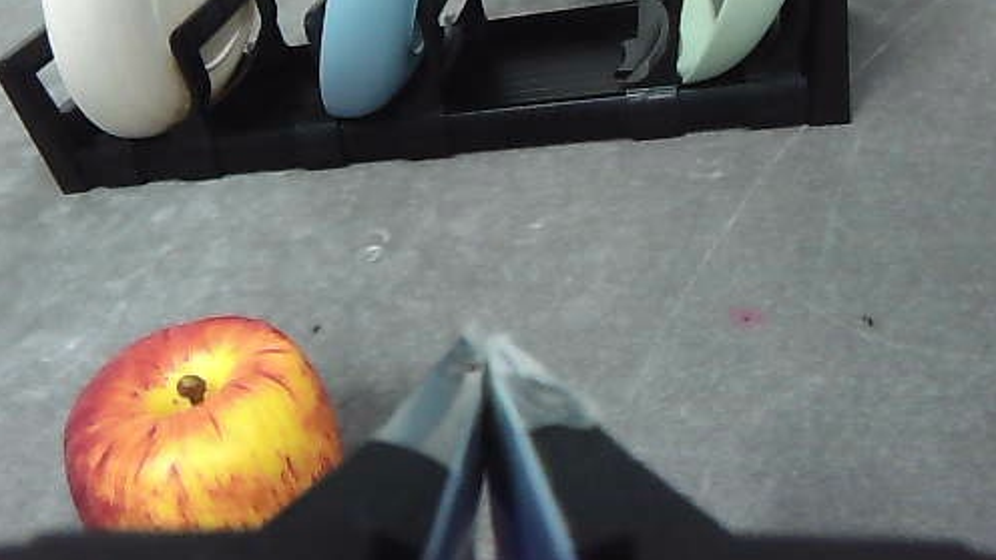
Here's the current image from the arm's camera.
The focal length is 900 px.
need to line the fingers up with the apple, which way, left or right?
Left.
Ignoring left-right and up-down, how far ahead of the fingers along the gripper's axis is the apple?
7.2 centimeters.
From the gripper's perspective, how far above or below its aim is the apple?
Down: 6.5 centimeters.
